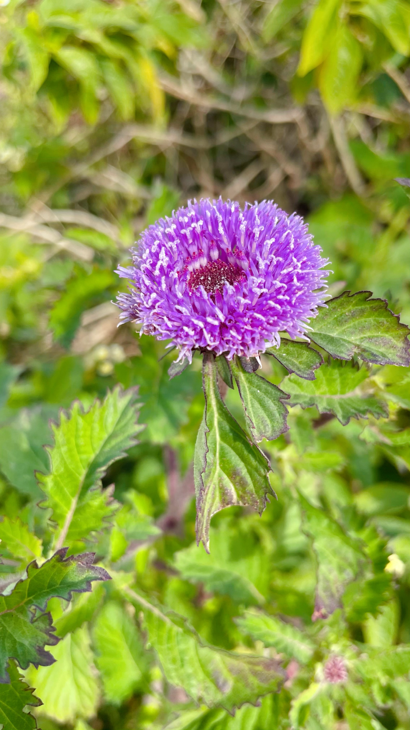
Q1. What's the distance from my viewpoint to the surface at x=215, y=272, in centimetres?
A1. Approximately 15.1 centimetres

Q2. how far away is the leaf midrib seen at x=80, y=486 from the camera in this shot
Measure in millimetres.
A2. Approximately 156 millimetres

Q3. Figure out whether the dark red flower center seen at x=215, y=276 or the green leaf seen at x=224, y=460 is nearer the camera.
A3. The green leaf

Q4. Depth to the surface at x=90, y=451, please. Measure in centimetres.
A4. Approximately 15.8 centimetres

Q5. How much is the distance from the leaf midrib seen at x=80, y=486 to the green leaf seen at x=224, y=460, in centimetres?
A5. Approximately 4.6 centimetres

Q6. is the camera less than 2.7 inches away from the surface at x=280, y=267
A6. No

